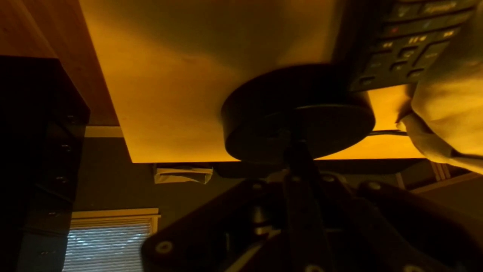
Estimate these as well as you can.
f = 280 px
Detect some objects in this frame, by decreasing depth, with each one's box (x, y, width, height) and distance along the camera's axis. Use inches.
1. white window blind: [63, 210, 96, 62], 81.5 in
2. black dresser: [0, 56, 90, 216], 56.1 in
3. beige cloth: [397, 3, 86, 171], 7.6 in
4. black round base: [222, 65, 153, 99], 6.6 in

